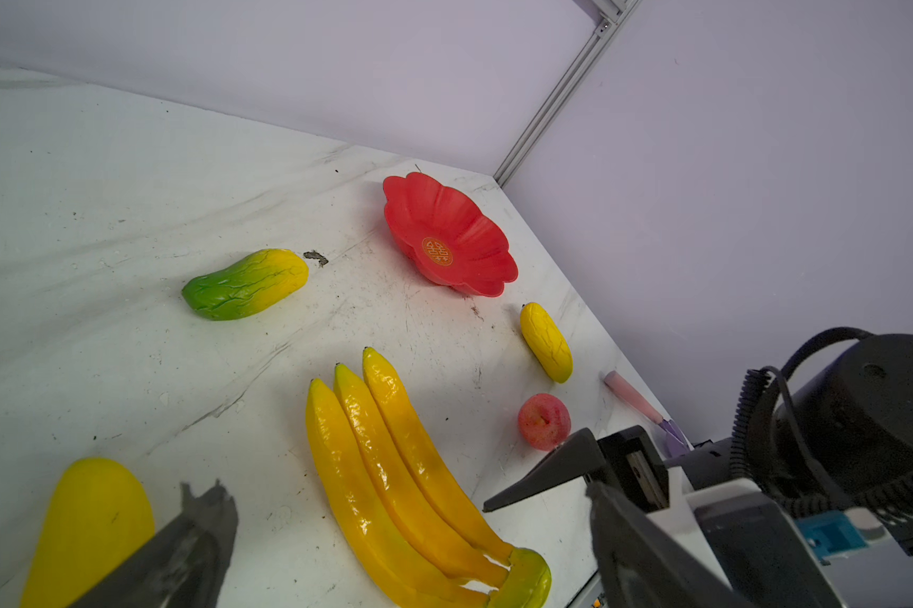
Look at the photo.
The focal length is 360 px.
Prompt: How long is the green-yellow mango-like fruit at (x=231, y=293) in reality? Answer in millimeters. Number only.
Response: 113

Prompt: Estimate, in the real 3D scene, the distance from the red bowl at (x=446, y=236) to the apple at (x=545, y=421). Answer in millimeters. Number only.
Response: 344

